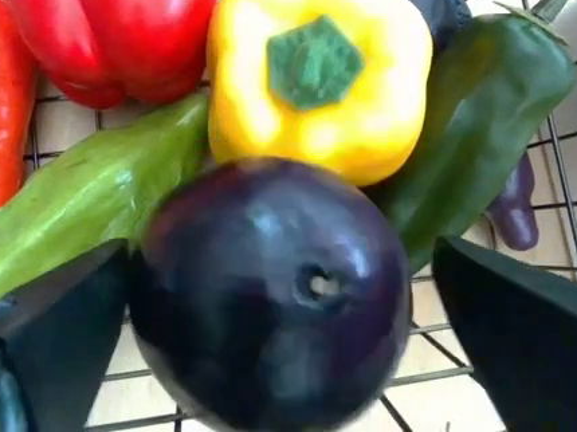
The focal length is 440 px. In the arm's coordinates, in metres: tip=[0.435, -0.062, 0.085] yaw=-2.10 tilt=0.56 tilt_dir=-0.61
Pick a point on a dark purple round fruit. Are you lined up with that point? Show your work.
Dark purple round fruit: pixel (271, 297)
Going straight down, the gripper lands at: (277, 266)
Offset right in the image: about -0.005 m
Offset up in the image: about -0.007 m
Image right, in the arm's axes = (cos(yaw), sin(yaw)) = (cos(-2.10), sin(-2.10)) = (-0.505, -0.863)
Image up, in the arm's axes = (-sin(yaw), cos(yaw)) = (0.863, -0.505)
Move = offset right * image right + offset up * image up = -0.005 * (-0.505, -0.863) + (-0.007) * (0.863, -0.505) = (-0.004, 0.008) m
Target = tip + move = (0.435, -0.062) + (-0.004, 0.008) = (0.431, -0.054) m
Length of the move = sqrt((-0.004)^2 + 0.008^2) = 0.009 m
Lined up (within 0.02 m)? 0.009 < 0.02, so yes
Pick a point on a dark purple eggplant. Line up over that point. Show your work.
Dark purple eggplant: pixel (447, 14)
Going straight down, the gripper lands at: (277, 266)
Offset right in the image: about 0.063 m
Offset up in the image: about 0.085 m
Image right, in the arm's axes = (cos(yaw), sin(yaw)) = (cos(-2.10), sin(-2.10)) = (-0.505, -0.863)
Image up, in the arm's axes = (-sin(yaw), cos(yaw)) = (0.863, -0.505)
Move = offset right * image right + offset up * image up = 0.063 * (-0.505, -0.863) + 0.085 * (0.863, -0.505) = (0.042, -0.097) m
Target = tip + move = (0.435, -0.062) + (0.042, -0.097) = (0.477, -0.159) m
Length of the move = sqrt(0.042^2 + (-0.097)^2) = 0.106 m
Already lined up (within 0.02 m)? 0.106 >= 0.02, so no
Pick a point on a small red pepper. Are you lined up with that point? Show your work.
Small red pepper: pixel (110, 7)
Going straight down, the gripper lands at: (277, 266)
Offset right in the image: about -0.048 m
Offset up in the image: about 0.078 m
Image right, in the arm's axes = (cos(yaw), sin(yaw)) = (cos(-2.10), sin(-2.10)) = (-0.505, -0.863)
Image up, in the arm's axes = (-sin(yaw), cos(yaw)) = (0.863, -0.505)
Move = offset right * image right + offset up * image up = -0.048 * (-0.505, -0.863) + 0.078 * (0.863, -0.505) = (0.092, 0.002) m
Target = tip + move = (0.435, -0.062) + (0.092, 0.002) = (0.527, -0.060) m
Length of the move = sqrt(0.092^2 + 0.002^2) = 0.092 m
Lined up (within 0.02 m)? 0.092 >= 0.02, so no
